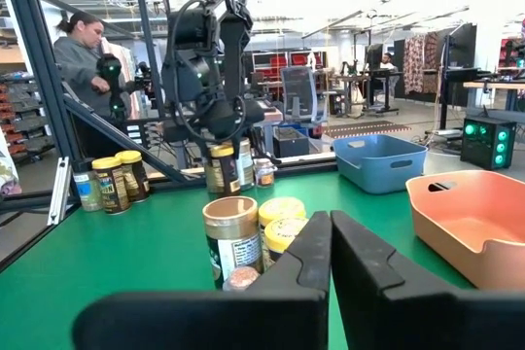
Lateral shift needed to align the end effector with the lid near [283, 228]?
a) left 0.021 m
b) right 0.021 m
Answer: a)
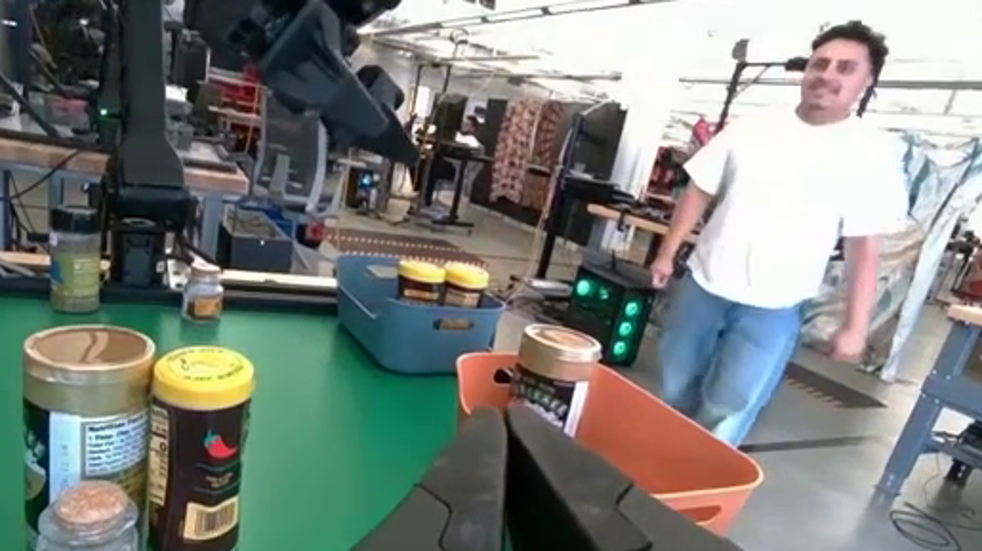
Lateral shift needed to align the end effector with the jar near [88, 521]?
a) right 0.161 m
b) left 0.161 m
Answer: b)
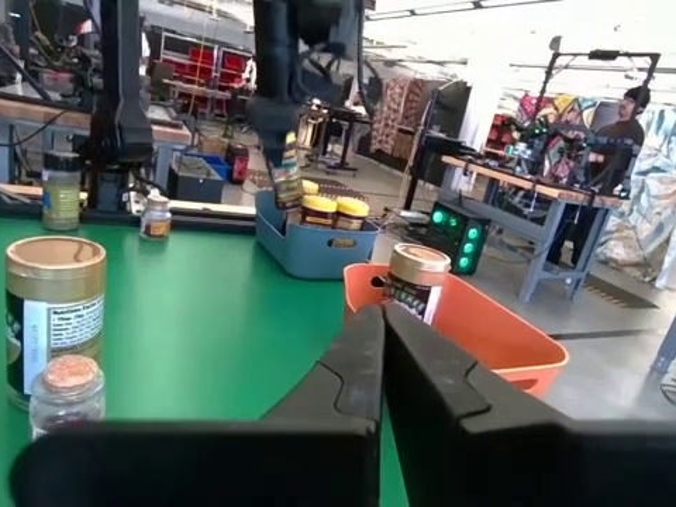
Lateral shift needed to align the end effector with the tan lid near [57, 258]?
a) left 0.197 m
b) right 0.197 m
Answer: a)
